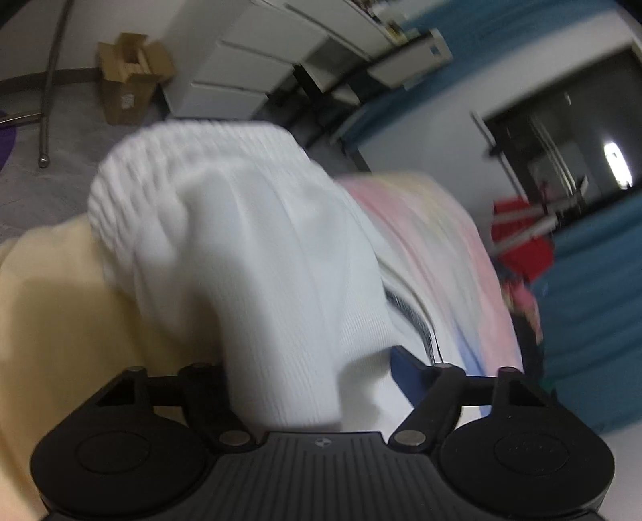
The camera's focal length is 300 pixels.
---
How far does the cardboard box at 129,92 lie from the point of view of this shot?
approximately 0.75 m
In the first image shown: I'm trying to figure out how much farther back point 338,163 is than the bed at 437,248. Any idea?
approximately 1.43 m
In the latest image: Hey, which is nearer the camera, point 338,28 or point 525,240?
point 338,28
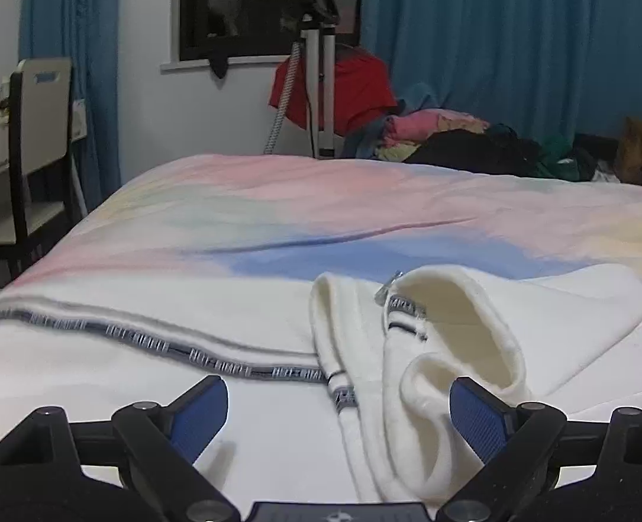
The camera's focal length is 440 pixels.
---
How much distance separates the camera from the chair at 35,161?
approximately 1.26 m
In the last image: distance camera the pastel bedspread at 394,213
approximately 0.60 m
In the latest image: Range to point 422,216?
approximately 0.59 m
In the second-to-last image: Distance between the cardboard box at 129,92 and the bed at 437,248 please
approximately 1.13 m
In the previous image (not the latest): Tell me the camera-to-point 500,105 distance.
approximately 1.41 m
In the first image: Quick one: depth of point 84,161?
approximately 0.75 m
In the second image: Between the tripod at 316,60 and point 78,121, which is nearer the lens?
the tripod at 316,60
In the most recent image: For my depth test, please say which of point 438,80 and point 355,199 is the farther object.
point 438,80
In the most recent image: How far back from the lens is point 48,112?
approximately 1.27 m
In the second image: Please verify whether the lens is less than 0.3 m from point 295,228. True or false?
false
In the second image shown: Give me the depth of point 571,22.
approximately 1.56 m
